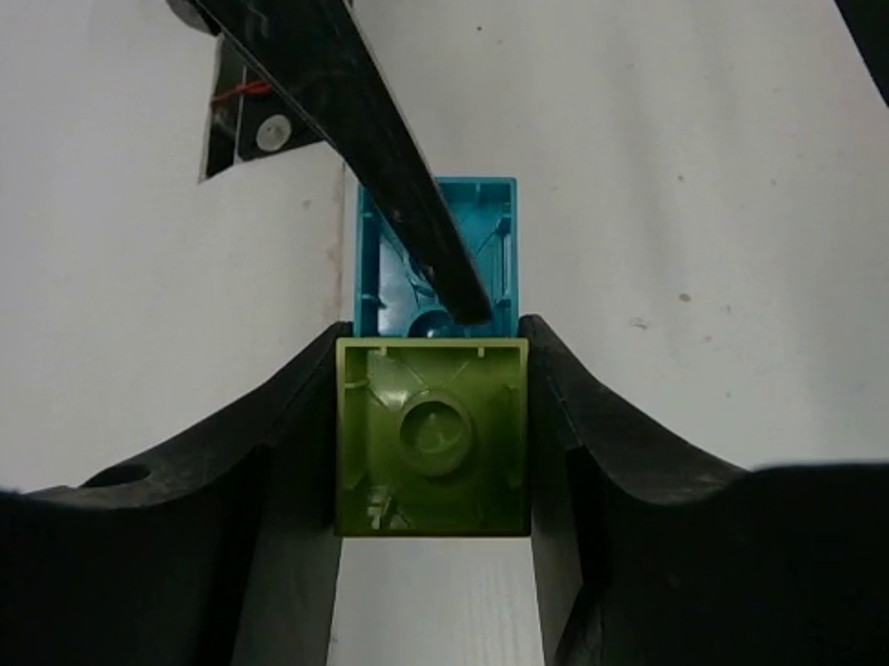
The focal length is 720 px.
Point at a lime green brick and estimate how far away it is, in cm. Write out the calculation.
Location: (431, 411)
Endpoints: (432, 340), (432, 533)
Apparent span = 533 − 340 = 193 px
Real span ≈ 3.1 cm
Distance = focal length × real span ÷ apparent span = 720 × 3.1 ÷ 193 = 11.6 cm
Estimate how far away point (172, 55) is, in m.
0.62
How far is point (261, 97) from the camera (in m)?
0.55
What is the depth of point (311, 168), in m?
0.51
